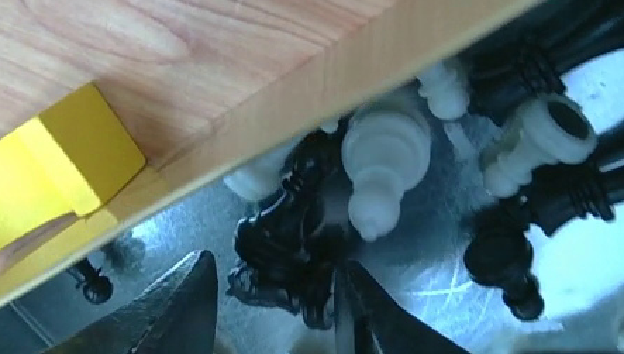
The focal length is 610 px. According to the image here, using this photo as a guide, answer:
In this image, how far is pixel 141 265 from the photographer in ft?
0.568

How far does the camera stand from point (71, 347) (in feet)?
0.295

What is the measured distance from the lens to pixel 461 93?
0.392 feet

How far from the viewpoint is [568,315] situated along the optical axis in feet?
0.502

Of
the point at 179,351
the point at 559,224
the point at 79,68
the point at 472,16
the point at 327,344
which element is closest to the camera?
the point at 472,16

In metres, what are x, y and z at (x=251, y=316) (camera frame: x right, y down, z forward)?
(-0.017, 0.040, 0.173)

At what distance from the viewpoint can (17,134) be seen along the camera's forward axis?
0.433ft

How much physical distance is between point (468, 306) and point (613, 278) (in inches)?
1.39

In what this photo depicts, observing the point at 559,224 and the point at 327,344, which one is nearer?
the point at 559,224

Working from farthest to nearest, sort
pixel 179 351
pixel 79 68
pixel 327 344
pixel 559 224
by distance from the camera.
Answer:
1. pixel 327 344
2. pixel 79 68
3. pixel 559 224
4. pixel 179 351

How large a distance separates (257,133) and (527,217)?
6.6cm

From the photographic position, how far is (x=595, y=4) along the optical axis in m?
0.109

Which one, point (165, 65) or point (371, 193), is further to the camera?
point (165, 65)

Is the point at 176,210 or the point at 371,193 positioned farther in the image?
the point at 176,210

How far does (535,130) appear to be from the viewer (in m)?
0.118

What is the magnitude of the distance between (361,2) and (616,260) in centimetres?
8.5

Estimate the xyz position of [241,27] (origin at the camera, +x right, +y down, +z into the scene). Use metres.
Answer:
(-0.016, -0.034, 0.138)

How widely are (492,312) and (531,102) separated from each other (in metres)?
0.064

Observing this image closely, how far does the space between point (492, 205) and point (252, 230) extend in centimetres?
5.9

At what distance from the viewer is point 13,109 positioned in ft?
0.520

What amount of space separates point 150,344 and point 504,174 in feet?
0.268

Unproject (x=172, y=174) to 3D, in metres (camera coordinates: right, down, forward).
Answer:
(-0.028, -0.001, 0.123)

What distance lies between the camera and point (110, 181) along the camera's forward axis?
141 mm
